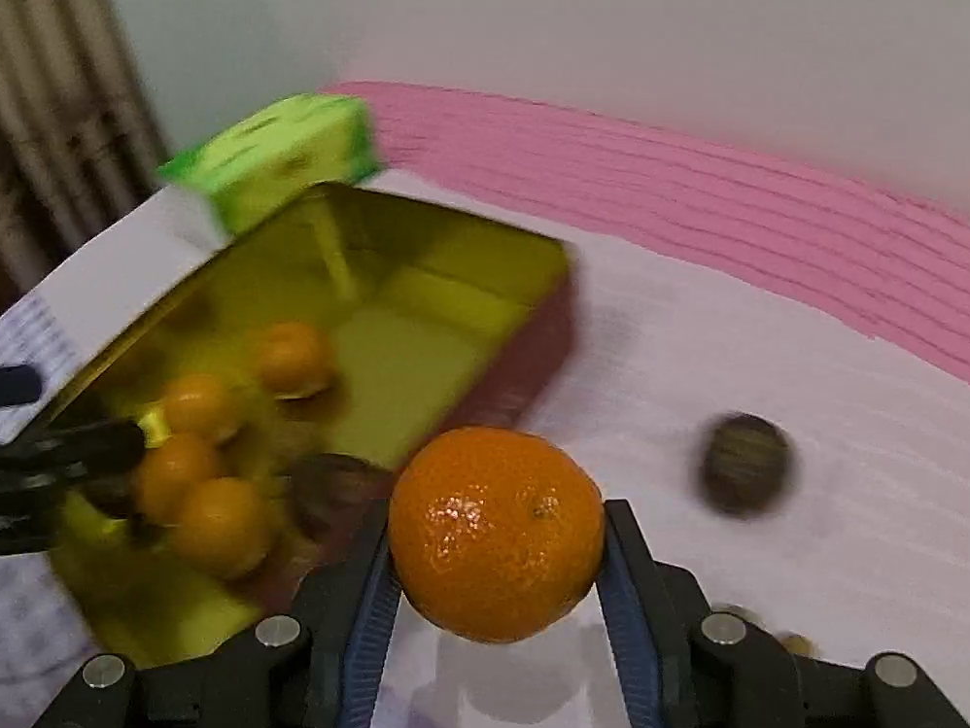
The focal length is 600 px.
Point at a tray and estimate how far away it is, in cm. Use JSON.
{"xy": [462, 248], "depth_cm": 29.5}
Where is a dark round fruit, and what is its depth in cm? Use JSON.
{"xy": [745, 464], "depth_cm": 19.8}
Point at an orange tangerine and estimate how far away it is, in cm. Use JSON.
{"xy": [491, 501], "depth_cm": 9.9}
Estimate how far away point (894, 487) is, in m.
0.200
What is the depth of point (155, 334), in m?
0.272
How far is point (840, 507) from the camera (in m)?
0.200
